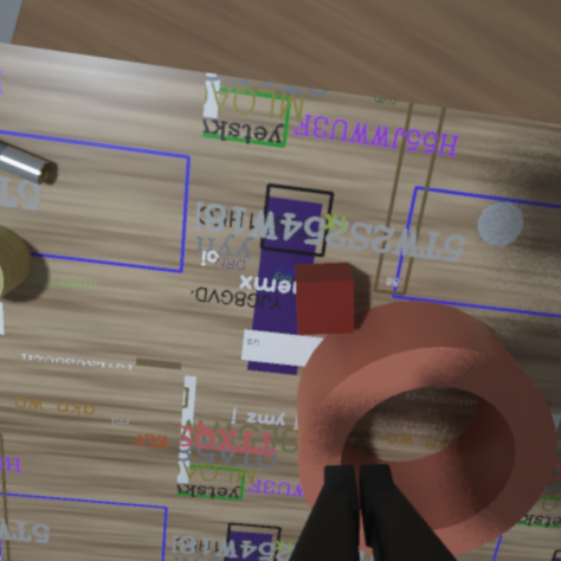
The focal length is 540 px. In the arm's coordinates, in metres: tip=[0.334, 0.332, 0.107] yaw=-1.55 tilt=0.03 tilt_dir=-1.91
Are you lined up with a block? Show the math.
Block: at (324, 298)
Where the gripper would land: (324, 295)
Gap right in the picture: about 0.000 m
Gap up in the picture: about -0.001 m
Picture right, in the arm's axes = (cos(yaw), sin(yaw)) = (cos(-1.55), sin(-1.55)) = (0.021, -1.000)
Picture up, in the arm's axes = (-sin(yaw), cos(yaw)) = (1.000, 0.021)
Move = gap right * picture right + gap up * picture up = 0.000 * (0.021, -1.000) + (-0.001) * (1.000, 0.021) = (-0.001, 0.000) m
Goal = tip + move = (0.334, 0.332) + (-0.001, 0.000) = (0.333, 0.332) m
Distance to move = sqrt((-0.001)^2 + 0.000^2) = 0.001 m
Lined up (within 0.02 m)? 0.001 < 0.02, so yes
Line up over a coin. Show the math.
Coin: at (500, 223)
Where the gripper would land: (324, 295)
Gap right in the picture: about 0.082 m
Gap up in the picture: about 0.023 m
Picture right, in the arm's axes = (cos(yaw), sin(yaw)) = (cos(-1.55), sin(-1.55)) = (0.021, -1.000)
Picture up, in the arm's axes = (-sin(yaw), cos(yaw)) = (1.000, 0.021)
Move = gap right * picture right + gap up * picture up = 0.082 * (0.021, -1.000) + 0.023 * (1.000, 0.021) = (0.025, -0.082) m
Goal = tip + move = (0.334, 0.332) + (0.025, -0.082) = (0.359, 0.250) m
Distance to move = sqrt(0.025^2 + (-0.082)^2) = 0.086 m
Already lined up (within 0.02 m)? 0.086 >= 0.02, so no
